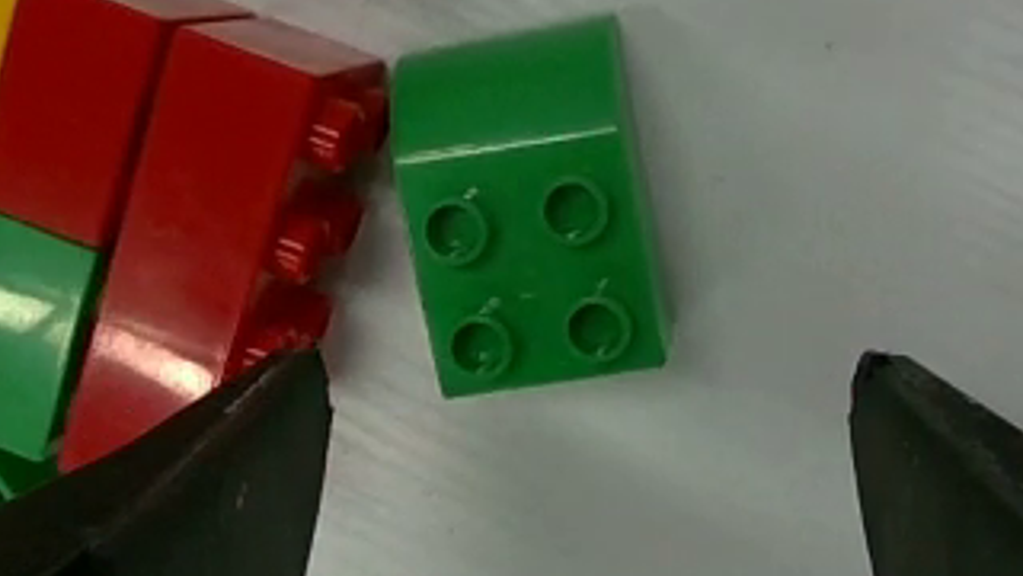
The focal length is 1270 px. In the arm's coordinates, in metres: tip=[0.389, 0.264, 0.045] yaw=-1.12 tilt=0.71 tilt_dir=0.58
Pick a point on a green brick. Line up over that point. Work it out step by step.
Green brick: pixel (529, 251)
Where the gripper would land: (601, 340)
Error right in the picture: about -0.010 m
Error up in the picture: about 0.012 m
Picture right, in the arm's axes = (cos(yaw), sin(yaw)) = (cos(-1.12), sin(-1.12)) = (0.436, -0.900)
Picture up, in the arm's axes = (-sin(yaw), cos(yaw)) = (0.900, 0.436)
Move = error right * picture right + error up * picture up = -0.010 * (0.436, -0.900) + 0.012 * (0.900, 0.436) = (0.006, 0.014) m
Target = tip + move = (0.389, 0.264) + (0.006, 0.014) = (0.395, 0.278) m
Distance to move = sqrt(0.006^2 + 0.014^2) = 0.015 m
Lined up before the move (within 0.02 m)? 0.015 < 0.02, so yes
